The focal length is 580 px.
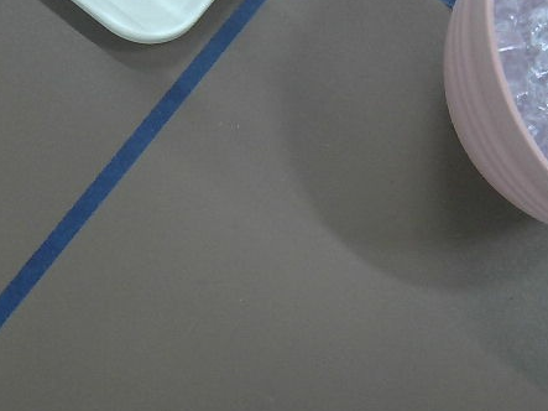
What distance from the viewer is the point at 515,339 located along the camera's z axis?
341 mm

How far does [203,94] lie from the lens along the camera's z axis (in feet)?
1.023

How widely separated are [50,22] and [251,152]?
12.4cm

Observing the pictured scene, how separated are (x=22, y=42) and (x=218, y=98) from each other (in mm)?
103

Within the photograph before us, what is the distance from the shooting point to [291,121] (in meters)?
0.323

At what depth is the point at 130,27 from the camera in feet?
0.979

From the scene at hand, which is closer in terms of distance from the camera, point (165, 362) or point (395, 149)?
point (165, 362)

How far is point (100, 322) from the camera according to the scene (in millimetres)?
279

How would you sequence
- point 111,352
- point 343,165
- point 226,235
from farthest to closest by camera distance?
point 343,165
point 226,235
point 111,352

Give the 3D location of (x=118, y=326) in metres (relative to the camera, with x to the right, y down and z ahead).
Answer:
(-0.077, 0.060, 0.281)

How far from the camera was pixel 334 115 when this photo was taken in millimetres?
331

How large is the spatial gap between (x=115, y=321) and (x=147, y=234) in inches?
1.82

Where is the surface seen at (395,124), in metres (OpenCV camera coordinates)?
(0.071, -0.047, 0.341)

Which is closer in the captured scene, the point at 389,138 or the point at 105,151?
the point at 105,151

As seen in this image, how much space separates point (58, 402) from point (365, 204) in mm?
191

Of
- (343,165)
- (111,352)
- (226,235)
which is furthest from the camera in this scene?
(343,165)

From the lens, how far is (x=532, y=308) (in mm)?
348

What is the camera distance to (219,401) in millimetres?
289

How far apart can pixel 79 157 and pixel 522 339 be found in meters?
0.271

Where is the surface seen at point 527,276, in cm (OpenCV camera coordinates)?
(15.2, 4.3, 35.0)

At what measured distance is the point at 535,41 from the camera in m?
0.297

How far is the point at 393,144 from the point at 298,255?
88 mm

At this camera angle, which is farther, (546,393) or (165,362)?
(546,393)
